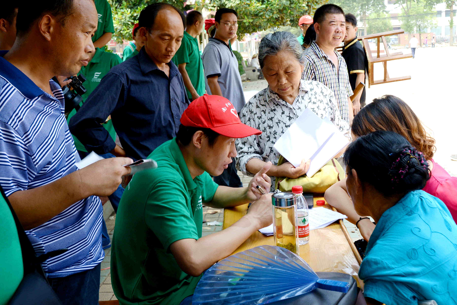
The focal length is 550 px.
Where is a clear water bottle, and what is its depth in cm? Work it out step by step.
Location: (302, 216)
Edge pixels: (298, 185), (304, 244)
Apparent size = sqrt((304 - 298)^2 + (244 - 185)^2) = 59 px
Real size: about 18.9 cm
Distance from the camera = focal length * real size / apparent size = 550 * 18.9 / 59 = 176.2 cm
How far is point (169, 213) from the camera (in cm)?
162.7
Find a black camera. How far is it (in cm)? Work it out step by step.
Location: (73, 92)
Edge pixels: (67, 113), (79, 74)
Apparent size = sqrt((79 - 67)^2 + (113 - 74)^2) = 41 px
Real size: about 17.0 cm
Distance from the camera = focal length * real size / apparent size = 550 * 17.0 / 41 = 228.0 cm
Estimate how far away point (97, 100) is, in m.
2.25
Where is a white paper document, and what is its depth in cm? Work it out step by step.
Location: (314, 220)
Edge pixels: (258, 231), (345, 215)
Apparent size = sqrt((345 - 258)^2 + (231 - 215)^2) = 88 px
Real size: about 30.9 cm
Distance from the camera = focal length * real size / apparent size = 550 * 30.9 / 88 = 193.1 cm
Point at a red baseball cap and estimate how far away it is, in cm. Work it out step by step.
Location: (216, 116)
Edge pixels: (188, 107), (261, 132)
Apparent size = sqrt((261 - 188)^2 + (132 - 107)^2) = 77 px
Real size: about 24.9 cm
Distance from the camera = focal length * real size / apparent size = 550 * 24.9 / 77 = 177.9 cm
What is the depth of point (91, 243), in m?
1.63
